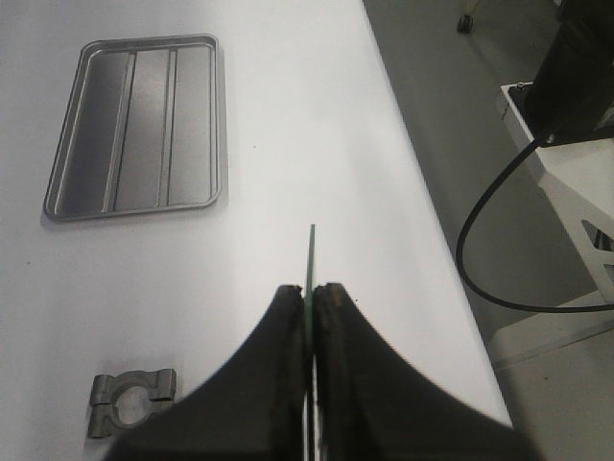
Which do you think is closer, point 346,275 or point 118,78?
point 346,275

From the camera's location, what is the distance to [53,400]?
0.316 m

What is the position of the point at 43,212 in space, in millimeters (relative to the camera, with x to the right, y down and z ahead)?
(-224, 3, 402)

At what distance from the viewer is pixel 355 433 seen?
0.068 metres

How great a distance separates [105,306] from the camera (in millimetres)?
353

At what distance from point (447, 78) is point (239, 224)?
1.368 meters

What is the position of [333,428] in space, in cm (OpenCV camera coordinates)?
(0.4, 3.8, 8.2)

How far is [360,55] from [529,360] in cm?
52.5

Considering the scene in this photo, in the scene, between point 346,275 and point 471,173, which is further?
point 471,173

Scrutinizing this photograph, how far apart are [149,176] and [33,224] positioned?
100 mm

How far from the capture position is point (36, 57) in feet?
1.711

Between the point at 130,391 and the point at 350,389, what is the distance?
28.6 cm

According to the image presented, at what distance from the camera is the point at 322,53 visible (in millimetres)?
523

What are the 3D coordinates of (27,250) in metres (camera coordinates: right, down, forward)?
(-0.225, 0.033, 0.381)

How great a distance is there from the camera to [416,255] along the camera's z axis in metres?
0.377

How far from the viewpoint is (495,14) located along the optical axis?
69.74 inches

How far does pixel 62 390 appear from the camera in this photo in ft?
1.047

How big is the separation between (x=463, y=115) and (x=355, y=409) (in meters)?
1.523

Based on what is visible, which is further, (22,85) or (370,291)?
(22,85)

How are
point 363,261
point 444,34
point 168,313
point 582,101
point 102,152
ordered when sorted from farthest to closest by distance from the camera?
1. point 444,34
2. point 102,152
3. point 582,101
4. point 363,261
5. point 168,313

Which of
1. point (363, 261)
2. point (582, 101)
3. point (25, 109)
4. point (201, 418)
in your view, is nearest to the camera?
point (201, 418)

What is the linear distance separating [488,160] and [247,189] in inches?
44.33

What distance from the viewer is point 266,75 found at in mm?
503
